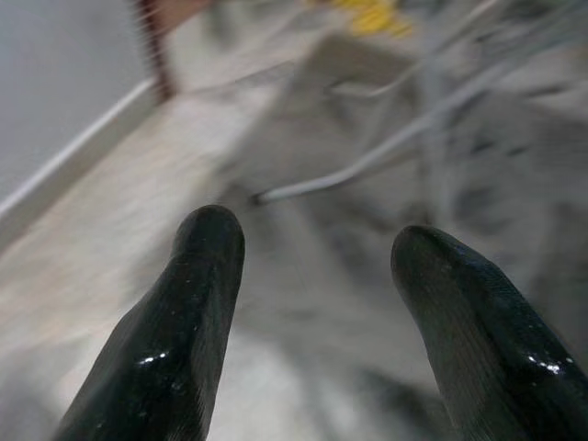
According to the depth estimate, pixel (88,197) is 89.6 centimetres from the camera.
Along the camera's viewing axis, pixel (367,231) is 88.8 centimetres out.
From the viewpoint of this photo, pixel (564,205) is 96.4 centimetres away.
